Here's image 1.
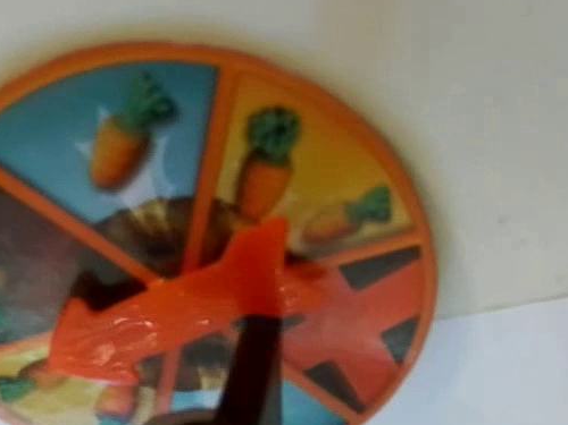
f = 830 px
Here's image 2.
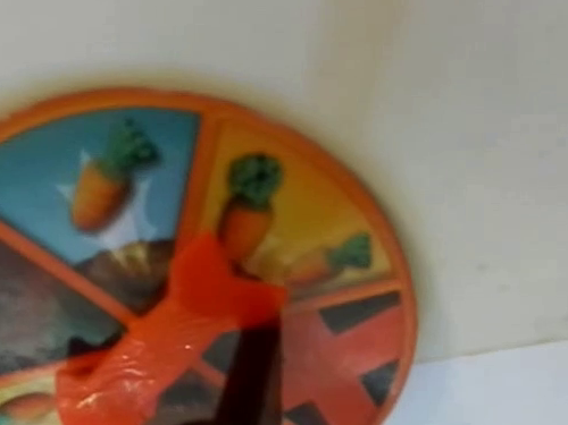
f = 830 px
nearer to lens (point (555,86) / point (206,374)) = point (555,86)
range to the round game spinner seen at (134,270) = 15 centimeters
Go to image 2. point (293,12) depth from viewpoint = 13 centimeters
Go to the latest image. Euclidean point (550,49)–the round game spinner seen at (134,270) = 8 centimeters
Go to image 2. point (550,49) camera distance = 14 centimeters
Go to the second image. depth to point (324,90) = 14 centimeters
